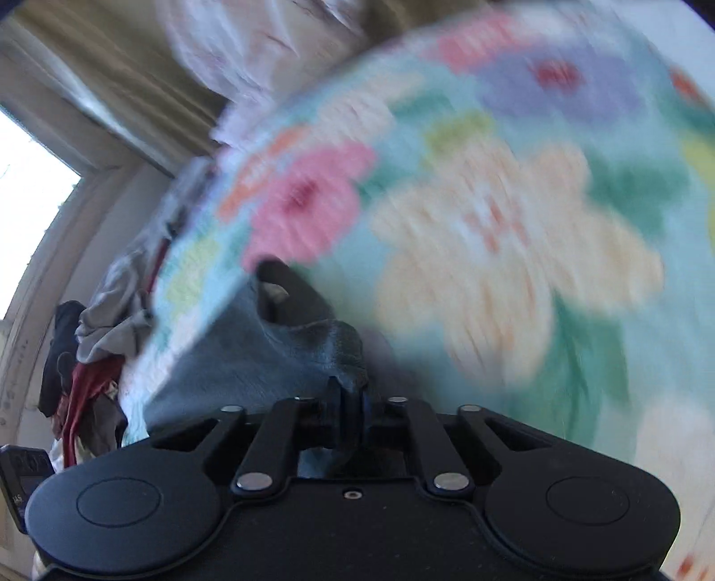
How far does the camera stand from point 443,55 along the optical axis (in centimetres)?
29.3

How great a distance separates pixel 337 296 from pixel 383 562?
0.596 feet

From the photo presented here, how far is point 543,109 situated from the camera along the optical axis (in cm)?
17.9

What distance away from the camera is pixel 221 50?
0.550 meters

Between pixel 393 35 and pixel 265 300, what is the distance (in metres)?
0.683

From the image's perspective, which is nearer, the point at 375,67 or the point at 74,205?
the point at 375,67

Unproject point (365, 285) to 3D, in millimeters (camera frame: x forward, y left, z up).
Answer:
(203, -8, 16)

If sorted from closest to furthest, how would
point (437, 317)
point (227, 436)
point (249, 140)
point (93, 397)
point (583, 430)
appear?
1. point (227, 436)
2. point (583, 430)
3. point (437, 317)
4. point (93, 397)
5. point (249, 140)

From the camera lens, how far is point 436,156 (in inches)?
8.66

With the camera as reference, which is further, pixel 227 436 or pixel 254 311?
pixel 254 311

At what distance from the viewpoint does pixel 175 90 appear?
36.39 inches

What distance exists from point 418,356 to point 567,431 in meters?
0.080

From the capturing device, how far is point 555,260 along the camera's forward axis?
13.7 cm

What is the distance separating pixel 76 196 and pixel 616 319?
1.454 m

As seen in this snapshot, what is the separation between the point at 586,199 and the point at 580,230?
0.070 ft

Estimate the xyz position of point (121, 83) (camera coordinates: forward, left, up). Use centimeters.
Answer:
(75.6, 81.9, 80.9)

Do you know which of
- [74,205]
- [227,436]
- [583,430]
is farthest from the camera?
[74,205]

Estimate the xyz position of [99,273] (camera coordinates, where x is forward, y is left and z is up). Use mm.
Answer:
(945, 911, 136)

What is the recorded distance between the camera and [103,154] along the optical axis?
3.039ft

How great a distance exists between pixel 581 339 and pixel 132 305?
614mm

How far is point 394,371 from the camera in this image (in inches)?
6.47

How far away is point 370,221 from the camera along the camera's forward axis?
0.748 feet

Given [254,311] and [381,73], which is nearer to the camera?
[254,311]
